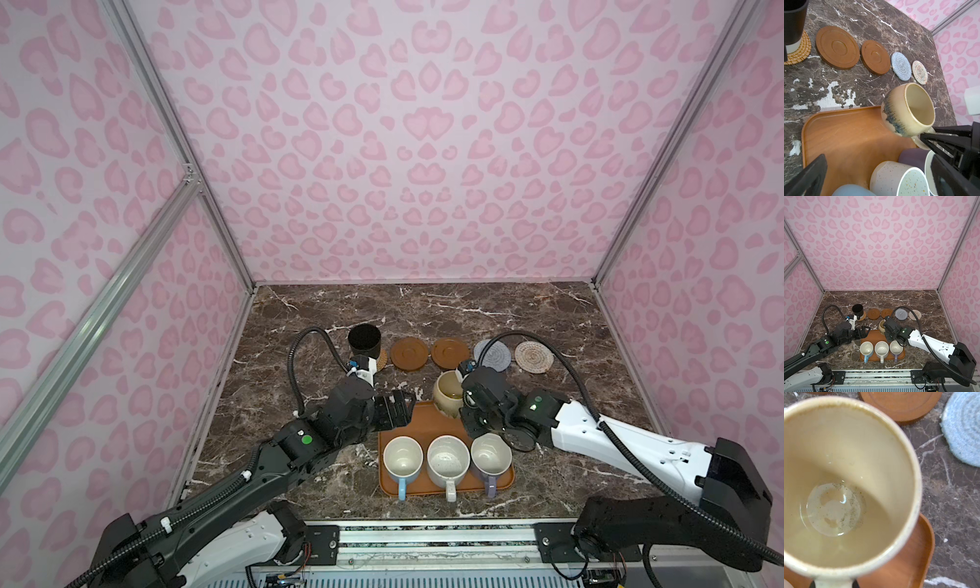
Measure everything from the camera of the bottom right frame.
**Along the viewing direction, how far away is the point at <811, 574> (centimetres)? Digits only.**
6.3

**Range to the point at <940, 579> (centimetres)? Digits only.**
21.7

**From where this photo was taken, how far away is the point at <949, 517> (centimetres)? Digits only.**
23.1

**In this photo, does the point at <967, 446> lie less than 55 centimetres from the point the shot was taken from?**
yep

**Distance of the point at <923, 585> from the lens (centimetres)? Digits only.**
21.1

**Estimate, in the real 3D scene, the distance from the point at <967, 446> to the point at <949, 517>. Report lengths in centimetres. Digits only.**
8.6

